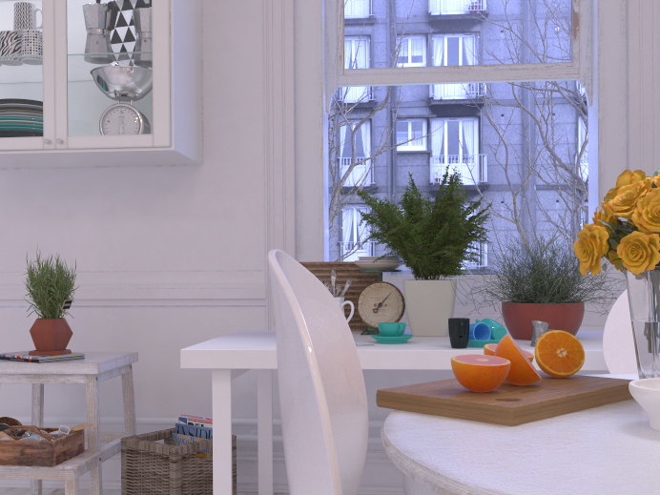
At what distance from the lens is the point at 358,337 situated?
2.59 meters

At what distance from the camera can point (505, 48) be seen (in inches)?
130

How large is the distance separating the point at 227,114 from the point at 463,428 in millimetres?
2422

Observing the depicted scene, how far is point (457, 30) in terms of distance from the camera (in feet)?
10.9

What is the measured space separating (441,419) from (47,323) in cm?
200

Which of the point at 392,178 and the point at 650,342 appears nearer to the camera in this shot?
the point at 650,342

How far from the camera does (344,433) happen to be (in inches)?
43.4

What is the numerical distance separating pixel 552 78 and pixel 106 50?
5.42 feet

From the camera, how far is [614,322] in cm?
194

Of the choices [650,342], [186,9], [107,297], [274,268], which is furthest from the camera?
[107,297]

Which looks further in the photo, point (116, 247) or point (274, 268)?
point (116, 247)

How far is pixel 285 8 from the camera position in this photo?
3237 mm

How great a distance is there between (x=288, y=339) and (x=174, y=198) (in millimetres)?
2526

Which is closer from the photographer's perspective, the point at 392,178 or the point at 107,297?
the point at 107,297

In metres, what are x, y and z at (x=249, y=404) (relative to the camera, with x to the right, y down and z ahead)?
(-0.31, 0.60, 3.20)

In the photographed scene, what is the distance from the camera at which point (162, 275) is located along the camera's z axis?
3.25m

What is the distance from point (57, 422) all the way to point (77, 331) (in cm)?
35

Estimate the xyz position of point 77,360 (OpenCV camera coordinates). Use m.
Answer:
(-0.82, 0.37, 2.75)

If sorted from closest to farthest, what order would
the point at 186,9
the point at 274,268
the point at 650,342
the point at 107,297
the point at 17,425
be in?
1. the point at 274,268
2. the point at 650,342
3. the point at 17,425
4. the point at 186,9
5. the point at 107,297

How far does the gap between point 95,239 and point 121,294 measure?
238mm

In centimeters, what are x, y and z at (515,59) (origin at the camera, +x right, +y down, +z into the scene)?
(72, -72, 329)

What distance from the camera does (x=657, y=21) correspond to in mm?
3087

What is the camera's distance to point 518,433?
971 millimetres
